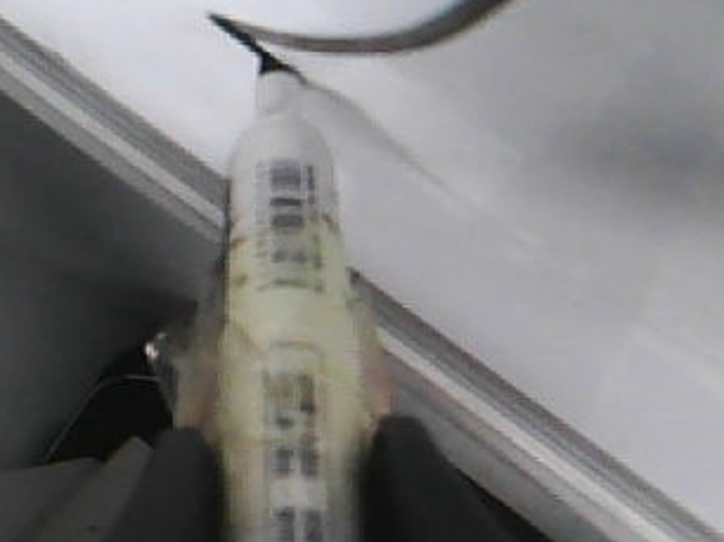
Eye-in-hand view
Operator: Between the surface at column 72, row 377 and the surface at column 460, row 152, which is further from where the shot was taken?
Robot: the surface at column 72, row 377
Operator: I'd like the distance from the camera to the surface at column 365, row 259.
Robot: 18.1 cm
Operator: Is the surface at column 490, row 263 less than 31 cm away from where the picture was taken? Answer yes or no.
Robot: yes
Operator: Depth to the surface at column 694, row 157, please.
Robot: 11.8 cm
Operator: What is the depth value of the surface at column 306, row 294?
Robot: 12.5 cm
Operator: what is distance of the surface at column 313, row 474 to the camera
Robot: 10.7 cm
